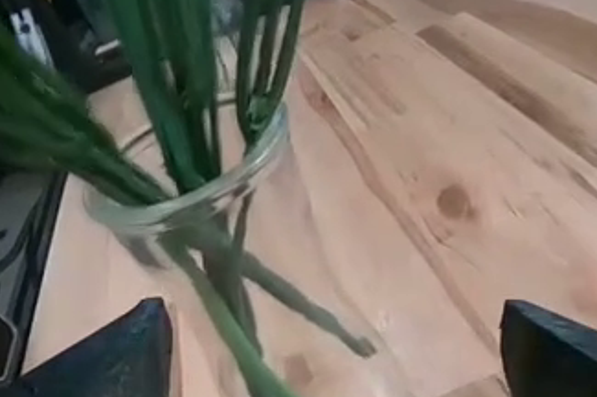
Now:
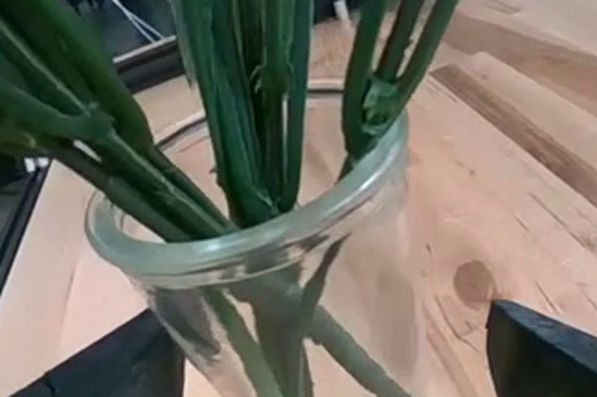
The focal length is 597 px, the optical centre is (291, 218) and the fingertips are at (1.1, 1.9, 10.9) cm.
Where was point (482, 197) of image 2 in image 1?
[460, 135]
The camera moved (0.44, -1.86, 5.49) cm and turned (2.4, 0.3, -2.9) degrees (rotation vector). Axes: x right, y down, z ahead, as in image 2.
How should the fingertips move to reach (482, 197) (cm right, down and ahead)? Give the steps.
Match in image 1: (460, 135)
Lens distortion: small
Without the rotation = (460, 135) rotated by (-2.4, -0.3, 2.9) degrees = (459, 169)
Disparity in y = 169 - 197 = -28 px
Pixels from centre = 169 - 218 = -49 px
Depth = (focal length · move down - pixels from centre · move ahead) / disparity = (597 · (-1.86) - (-49) · 5.49) / (-28) = (-1110.42 - (-269.01)) / (-28) = -841.41 / (-28) = 30.1 cm
Right of the camera = (x - centre x) · depth / focal length = (482 - 291) · 30.1 / 597 = 9.6 cm
Down from the camera = (y - centre y) · depth / focal length = (197 - 218) · 30.1 / 597 = -1.1 cm
Offset = (right, down, depth) - fingertips = (9.6, -1.1, 30.1) - (1.1, 1.9, 10.9) = (8.5, -3.0, 19.2) cm
Is that point where the fingertips would close? no
